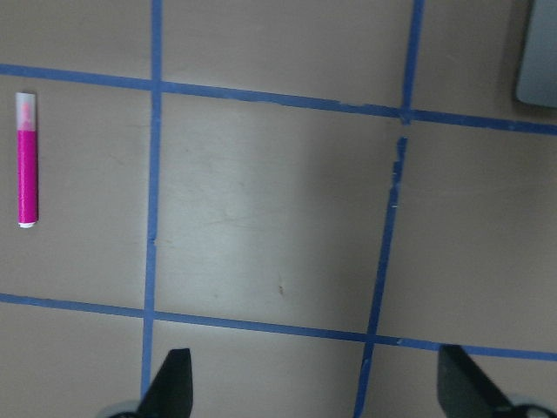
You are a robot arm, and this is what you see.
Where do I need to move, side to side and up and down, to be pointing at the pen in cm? 25.3 cm to the left, 8.3 cm up
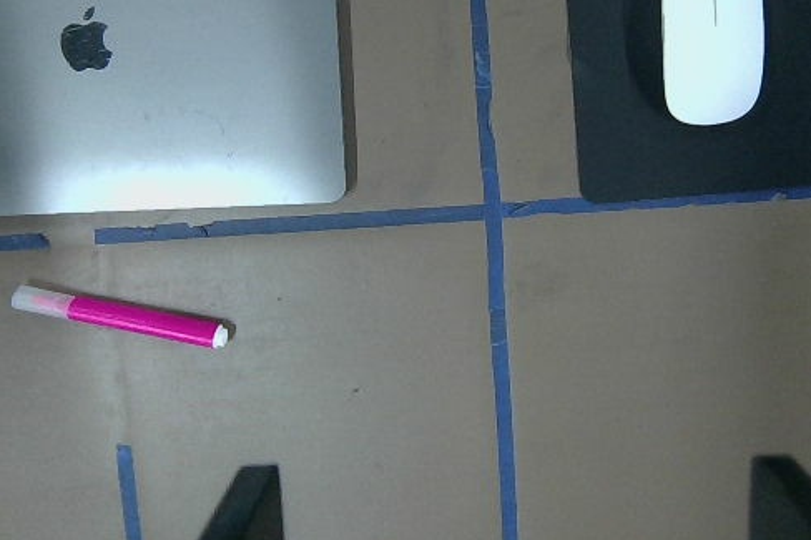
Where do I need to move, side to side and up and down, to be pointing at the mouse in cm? 13.6 cm to the right, 13.3 cm up
